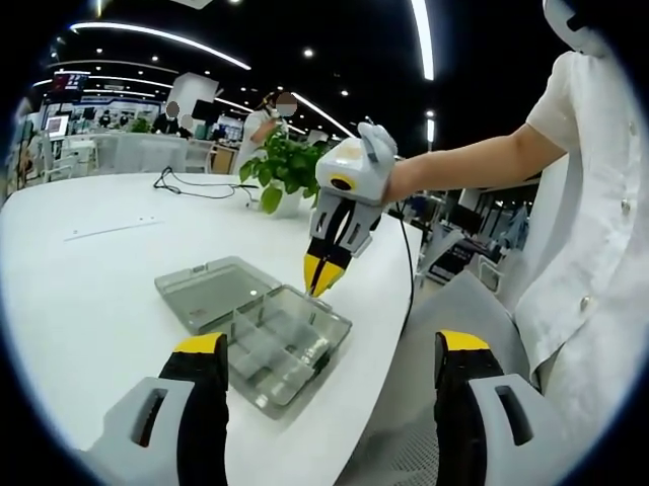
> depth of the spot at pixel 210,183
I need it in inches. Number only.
34.2
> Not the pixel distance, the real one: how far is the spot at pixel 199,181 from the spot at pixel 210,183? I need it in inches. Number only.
2.3
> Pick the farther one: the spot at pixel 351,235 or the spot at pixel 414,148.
spot at pixel 414,148
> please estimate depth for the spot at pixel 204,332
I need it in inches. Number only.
7.2
